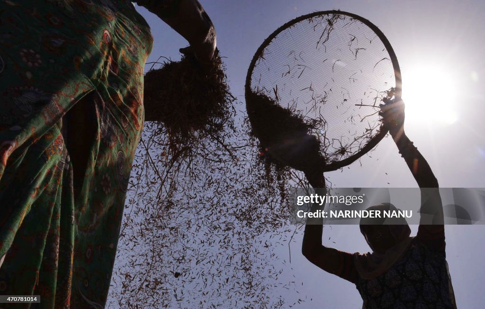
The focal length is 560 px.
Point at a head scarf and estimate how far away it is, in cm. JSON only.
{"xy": [391, 254], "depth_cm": 231.4}
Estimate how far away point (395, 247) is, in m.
2.345
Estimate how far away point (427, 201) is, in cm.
233.5
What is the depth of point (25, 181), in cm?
127.9
